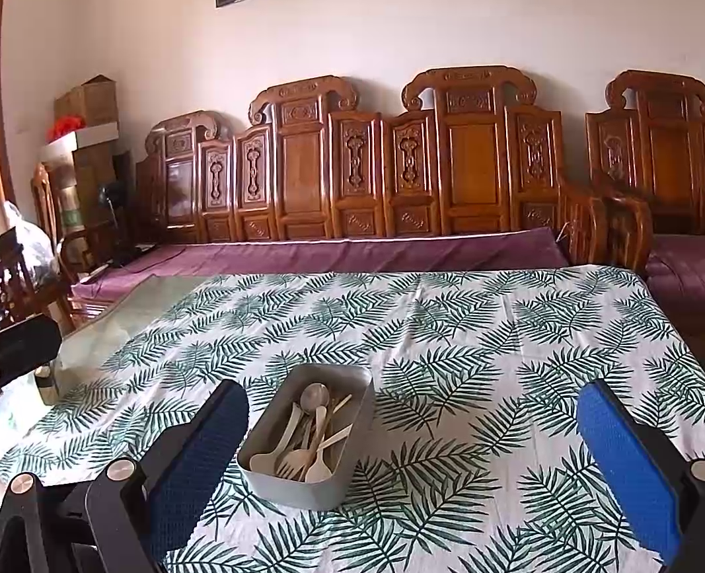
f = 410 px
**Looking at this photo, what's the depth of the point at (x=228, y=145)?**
179.1 cm

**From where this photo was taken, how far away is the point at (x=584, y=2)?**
111.1 cm

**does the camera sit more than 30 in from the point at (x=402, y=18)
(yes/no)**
yes

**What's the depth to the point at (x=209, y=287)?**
106.3 cm

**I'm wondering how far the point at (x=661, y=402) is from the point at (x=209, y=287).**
104.1 cm

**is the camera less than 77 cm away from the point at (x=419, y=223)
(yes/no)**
no

